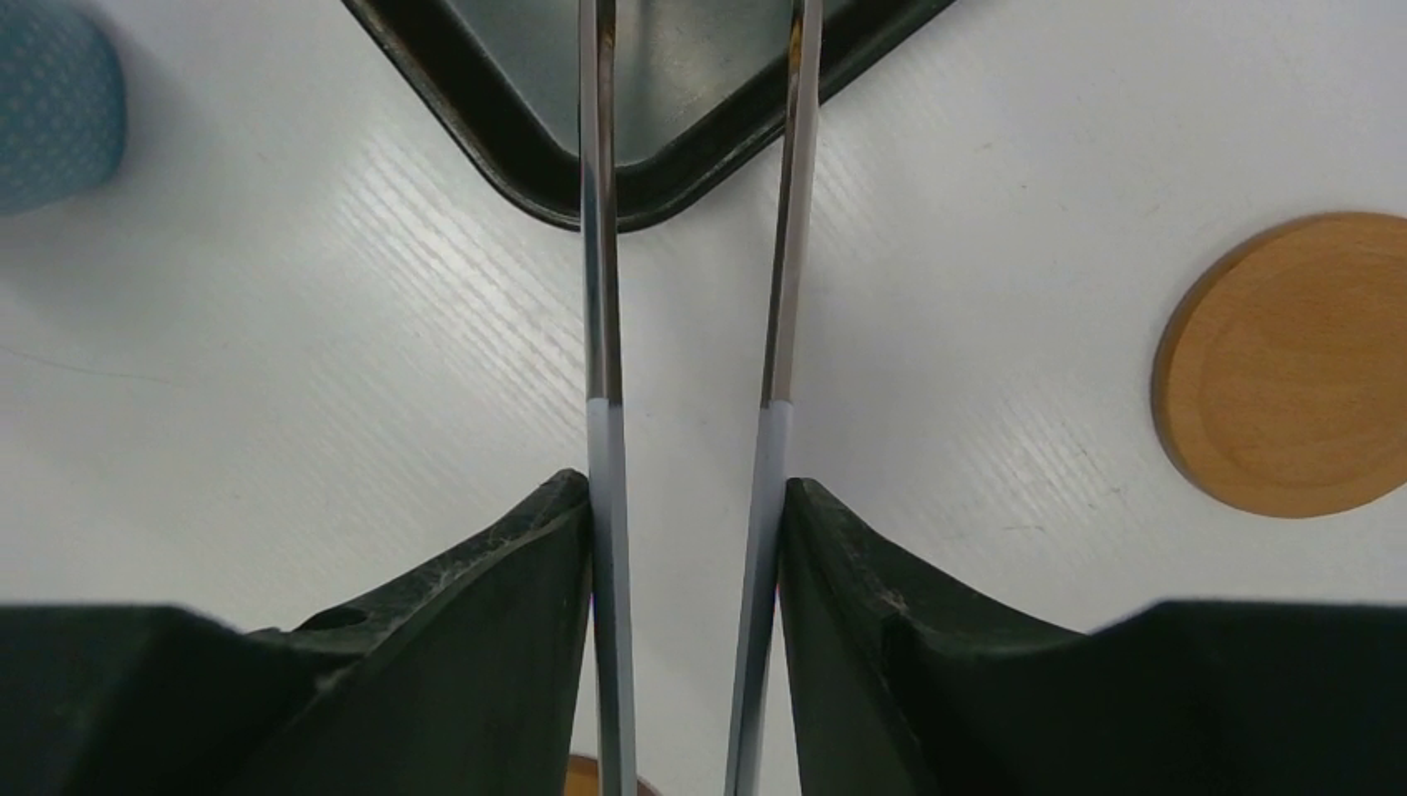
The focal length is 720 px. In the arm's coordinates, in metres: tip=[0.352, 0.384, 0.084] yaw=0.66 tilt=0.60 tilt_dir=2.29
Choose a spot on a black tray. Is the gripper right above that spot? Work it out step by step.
Black tray: pixel (481, 53)
Spot straight below the gripper: (697, 393)
Gap right in the image ≈ -0.059 m
Gap up in the image ≈ 0.094 m
Image right, in the arm's axes = (cos(yaw), sin(yaw)) = (cos(0.66), sin(0.66)) = (0.790, 0.613)
Image up, in the arm's axes = (-sin(yaw), cos(yaw)) = (-0.613, 0.790)
Move = gap right * image right + gap up * image up = -0.059 * (0.790, 0.613) + 0.094 * (-0.613, 0.790) = (-0.104, 0.038) m
Goal = tip + move = (0.352, 0.384) + (-0.104, 0.038) = (0.248, 0.422) m
Distance to move = sqrt((-0.104)^2 + 0.038^2) = 0.111 m
Lined up (within 0.02 m)? 0.111 >= 0.02, so no
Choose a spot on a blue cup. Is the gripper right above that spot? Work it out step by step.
Blue cup: pixel (60, 73)
Spot straight below the gripper: (697, 393)
Gap right in the image ≈ -0.157 m
Gap up in the image ≈ 0.085 m
Image right, in the arm's axes = (cos(yaw), sin(yaw)) = (cos(0.66), sin(0.66)) = (0.790, 0.613)
Image up, in the arm's axes = (-sin(yaw), cos(yaw)) = (-0.613, 0.790)
Move = gap right * image right + gap up * image up = -0.157 * (0.790, 0.613) + 0.085 * (-0.613, 0.790) = (-0.176, -0.029) m
Goal = tip + move = (0.352, 0.384) + (-0.176, -0.029) = (0.176, 0.355) m
Distance to move = sqrt((-0.176)^2 + (-0.029)^2) = 0.178 m
Lined up (within 0.02 m)? 0.178 >= 0.02, so no
